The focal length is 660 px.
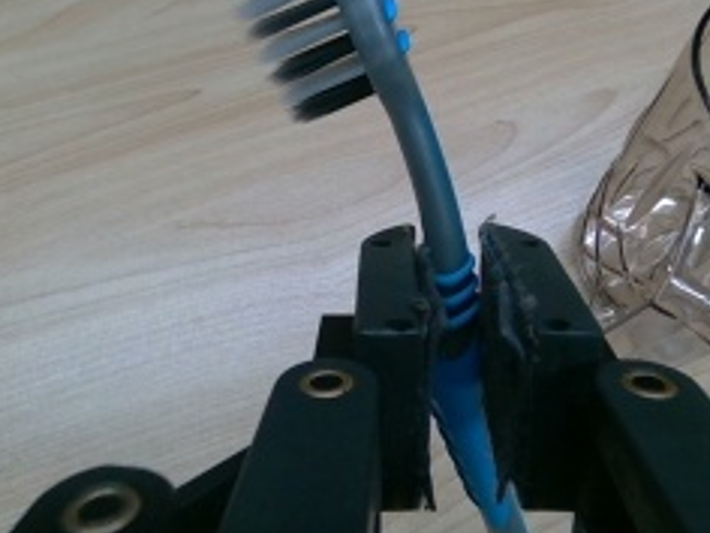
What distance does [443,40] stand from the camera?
0.28 metres

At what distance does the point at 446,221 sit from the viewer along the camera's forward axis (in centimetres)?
9.3

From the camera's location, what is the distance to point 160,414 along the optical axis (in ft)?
0.70

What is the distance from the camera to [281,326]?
0.23m

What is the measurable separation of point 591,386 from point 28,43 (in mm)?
278

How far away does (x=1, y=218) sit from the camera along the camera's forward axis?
0.24m

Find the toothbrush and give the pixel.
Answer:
(431, 206)

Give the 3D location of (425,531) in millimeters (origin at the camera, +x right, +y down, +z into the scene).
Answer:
(22, 81, 203)

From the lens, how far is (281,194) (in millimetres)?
250

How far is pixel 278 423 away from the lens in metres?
0.07

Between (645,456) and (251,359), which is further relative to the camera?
(251,359)

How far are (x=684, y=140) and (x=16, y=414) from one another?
0.21 m

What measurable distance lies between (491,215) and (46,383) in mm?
166

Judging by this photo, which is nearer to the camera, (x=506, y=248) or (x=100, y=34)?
(x=506, y=248)

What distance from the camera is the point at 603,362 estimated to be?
7.7 centimetres

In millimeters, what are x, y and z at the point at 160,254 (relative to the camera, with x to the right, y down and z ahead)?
(-69, -5, 237)

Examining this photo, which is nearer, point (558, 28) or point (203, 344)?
point (203, 344)

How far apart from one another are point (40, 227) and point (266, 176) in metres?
0.08
